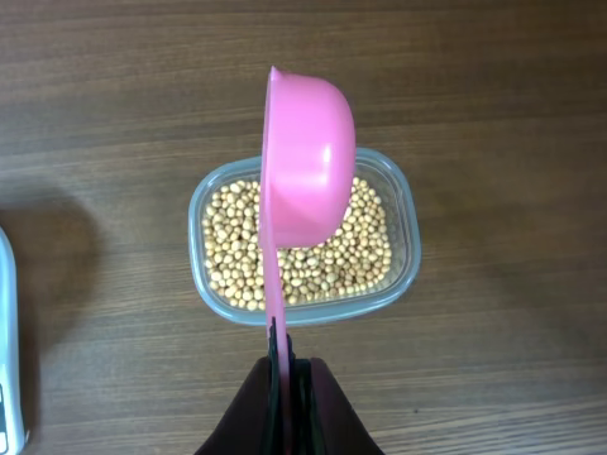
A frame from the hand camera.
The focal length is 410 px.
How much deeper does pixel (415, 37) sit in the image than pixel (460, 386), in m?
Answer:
Depth difference is 0.054 metres.
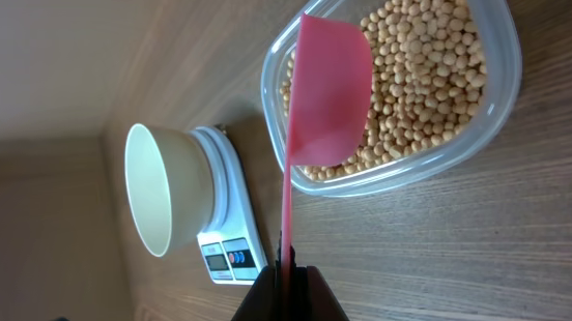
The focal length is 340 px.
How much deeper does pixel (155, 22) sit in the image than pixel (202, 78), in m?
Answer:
Depth difference is 0.119 metres.
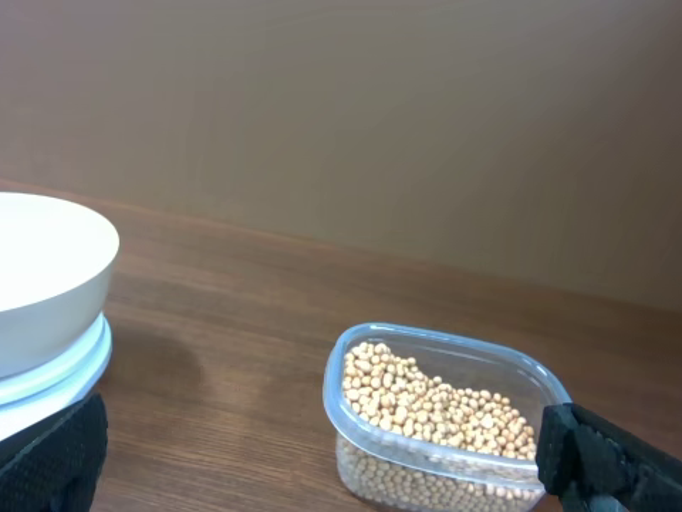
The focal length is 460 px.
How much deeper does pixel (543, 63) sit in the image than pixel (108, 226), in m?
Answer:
Depth difference is 0.196 metres.
